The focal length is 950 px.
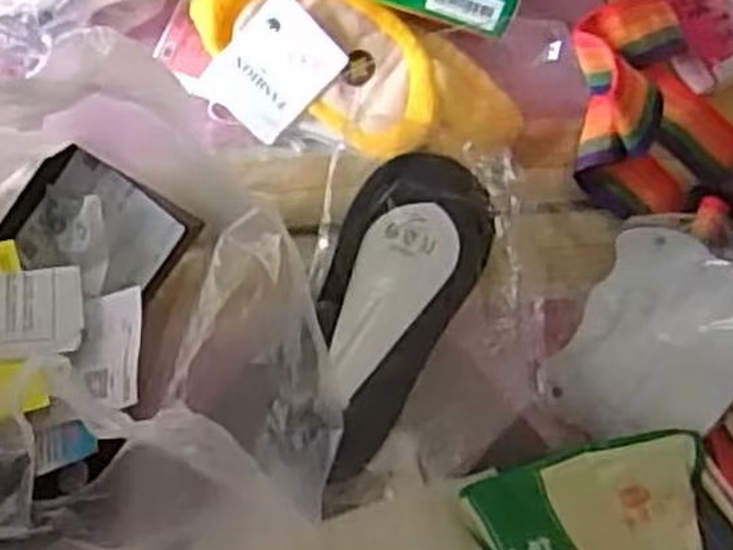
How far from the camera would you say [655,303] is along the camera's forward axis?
1.668 feet

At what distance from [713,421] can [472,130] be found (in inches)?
8.64

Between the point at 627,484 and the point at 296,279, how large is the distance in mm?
219

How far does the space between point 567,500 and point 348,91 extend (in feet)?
0.918

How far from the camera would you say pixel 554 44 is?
22.79 inches

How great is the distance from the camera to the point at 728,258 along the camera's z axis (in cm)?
46.4

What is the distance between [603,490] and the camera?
0.537m

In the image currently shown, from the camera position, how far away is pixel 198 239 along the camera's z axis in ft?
1.945

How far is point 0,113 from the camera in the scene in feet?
1.118

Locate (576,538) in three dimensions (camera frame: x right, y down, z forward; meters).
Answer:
(0.114, 0.142, 0.525)

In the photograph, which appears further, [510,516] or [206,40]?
[206,40]

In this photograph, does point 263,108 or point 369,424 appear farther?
point 263,108

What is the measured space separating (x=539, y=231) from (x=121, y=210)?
26.8 centimetres

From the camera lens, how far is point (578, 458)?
0.534m

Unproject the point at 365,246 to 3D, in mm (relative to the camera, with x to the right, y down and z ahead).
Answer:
(0, -17, 566)

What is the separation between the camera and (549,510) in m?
0.518

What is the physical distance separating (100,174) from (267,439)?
0.201m

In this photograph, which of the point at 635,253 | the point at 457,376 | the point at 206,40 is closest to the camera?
the point at 635,253

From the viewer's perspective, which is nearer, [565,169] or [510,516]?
[510,516]

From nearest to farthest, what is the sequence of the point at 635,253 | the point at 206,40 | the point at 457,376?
the point at 635,253 → the point at 457,376 → the point at 206,40

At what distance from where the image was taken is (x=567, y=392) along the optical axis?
58.1cm

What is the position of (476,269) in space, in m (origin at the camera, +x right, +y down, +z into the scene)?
(0.064, -0.004, 0.555)

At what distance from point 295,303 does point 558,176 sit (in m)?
0.219
